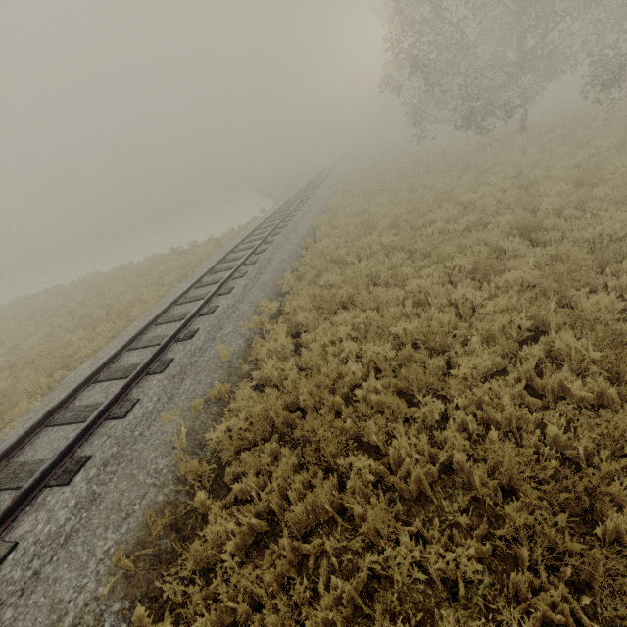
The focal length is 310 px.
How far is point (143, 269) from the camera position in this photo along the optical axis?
18.6 m

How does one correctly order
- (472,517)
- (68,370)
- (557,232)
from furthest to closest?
(68,370)
(557,232)
(472,517)

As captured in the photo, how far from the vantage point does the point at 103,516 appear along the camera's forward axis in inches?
162

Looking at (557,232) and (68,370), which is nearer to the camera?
(557,232)

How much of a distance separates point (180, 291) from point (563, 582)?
11945mm

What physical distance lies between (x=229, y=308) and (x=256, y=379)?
327 centimetres

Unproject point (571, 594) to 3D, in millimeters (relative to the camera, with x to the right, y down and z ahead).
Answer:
(2173, 2362, 2639)

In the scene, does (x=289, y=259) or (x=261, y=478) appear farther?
(x=289, y=259)

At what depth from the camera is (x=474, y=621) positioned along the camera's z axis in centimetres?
267

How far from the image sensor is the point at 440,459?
367 centimetres

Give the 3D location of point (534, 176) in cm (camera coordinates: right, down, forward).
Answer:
(830, -513, 1177)

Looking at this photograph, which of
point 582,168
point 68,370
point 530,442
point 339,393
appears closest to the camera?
point 530,442

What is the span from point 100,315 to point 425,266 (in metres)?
12.5

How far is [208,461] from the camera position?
189 inches

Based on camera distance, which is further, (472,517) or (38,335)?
(38,335)

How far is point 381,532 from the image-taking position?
3277 mm

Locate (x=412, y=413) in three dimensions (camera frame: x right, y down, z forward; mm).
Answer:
(1437, 1451, 4531)

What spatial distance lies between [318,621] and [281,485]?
1329 millimetres

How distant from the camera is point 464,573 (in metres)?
2.96

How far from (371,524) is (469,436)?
1.79 m
